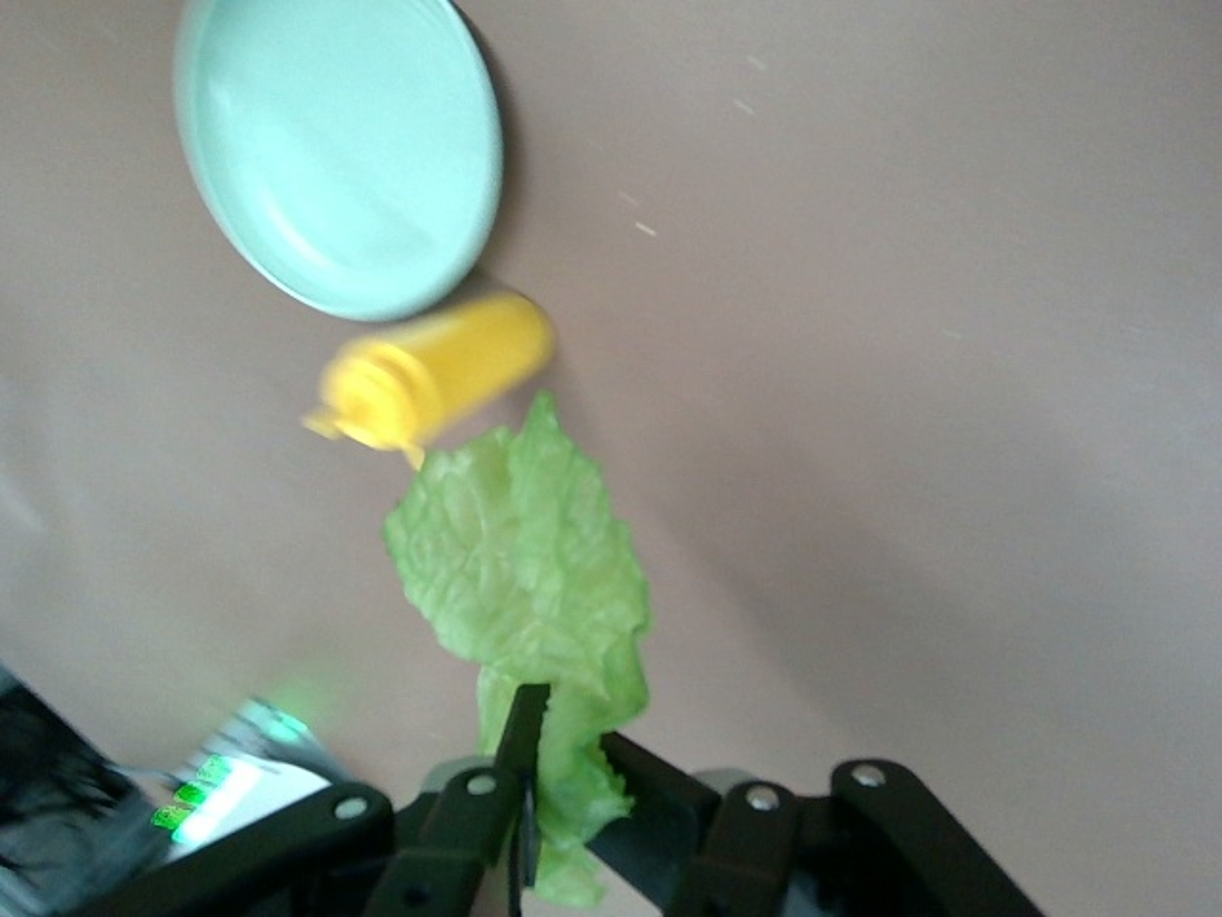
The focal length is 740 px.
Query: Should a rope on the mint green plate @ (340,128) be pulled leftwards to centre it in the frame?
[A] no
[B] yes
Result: [A]
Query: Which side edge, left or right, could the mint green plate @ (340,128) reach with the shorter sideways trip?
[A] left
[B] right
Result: [A]
